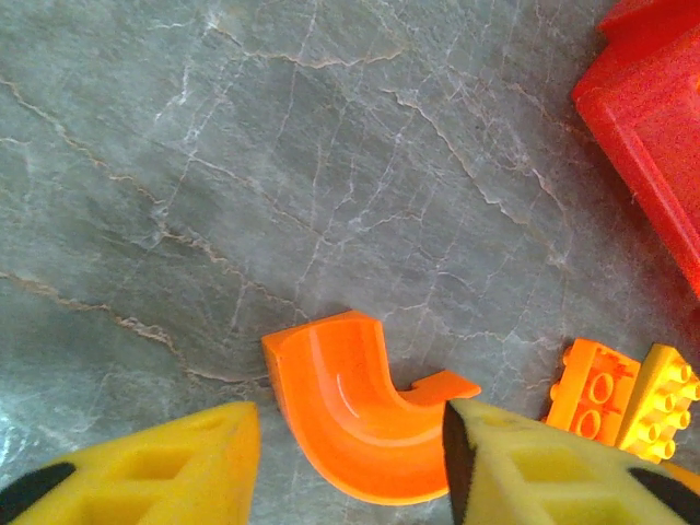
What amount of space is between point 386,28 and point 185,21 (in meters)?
0.061

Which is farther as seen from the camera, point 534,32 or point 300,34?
point 534,32

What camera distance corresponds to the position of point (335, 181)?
0.134 metres

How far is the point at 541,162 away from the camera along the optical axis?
16.8 centimetres

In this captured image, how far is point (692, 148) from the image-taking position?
0.140 meters

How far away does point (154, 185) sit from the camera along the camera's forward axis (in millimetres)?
114

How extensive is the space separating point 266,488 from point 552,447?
0.096 metres

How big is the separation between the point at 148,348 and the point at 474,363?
0.373 feet

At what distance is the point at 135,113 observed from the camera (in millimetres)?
110

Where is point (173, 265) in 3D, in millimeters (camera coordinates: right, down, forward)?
(-47, 0, 117)

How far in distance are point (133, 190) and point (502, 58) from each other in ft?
0.437

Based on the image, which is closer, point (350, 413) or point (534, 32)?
point (350, 413)

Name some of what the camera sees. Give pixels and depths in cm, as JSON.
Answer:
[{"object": "curved orange brick", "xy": [350, 410], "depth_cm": 13.0}]

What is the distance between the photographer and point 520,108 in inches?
6.34

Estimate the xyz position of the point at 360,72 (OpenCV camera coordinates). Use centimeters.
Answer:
(0.5, -6.0, 13.4)

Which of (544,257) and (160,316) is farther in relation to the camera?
(544,257)

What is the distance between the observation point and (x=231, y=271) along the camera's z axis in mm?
124

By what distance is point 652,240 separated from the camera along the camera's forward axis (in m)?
0.200
